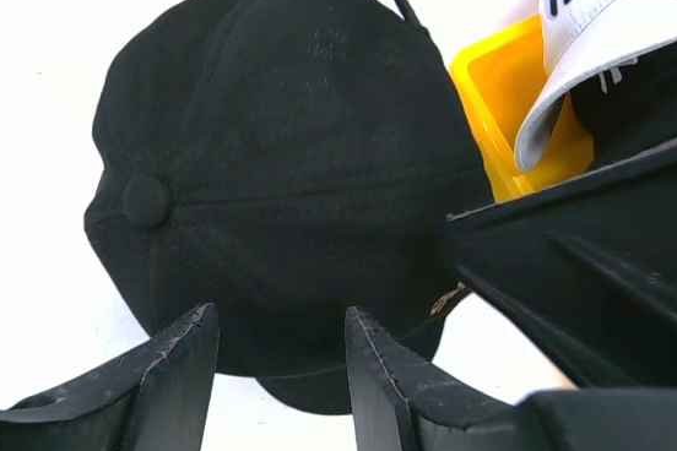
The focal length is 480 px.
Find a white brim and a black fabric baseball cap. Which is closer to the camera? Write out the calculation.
White brim: pixel (648, 18), depth ≈ 23.3 cm
Black fabric baseball cap: pixel (286, 145), depth ≈ 15.4 cm
Comparison: 15.4 < 23.3
Closer to the camera: black fabric baseball cap
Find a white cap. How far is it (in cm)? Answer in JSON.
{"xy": [607, 14], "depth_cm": 26.6}
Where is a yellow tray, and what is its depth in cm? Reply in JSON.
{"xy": [498, 75], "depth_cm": 37.0}
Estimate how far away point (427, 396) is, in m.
0.08
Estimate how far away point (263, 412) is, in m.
0.38
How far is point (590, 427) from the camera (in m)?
0.03
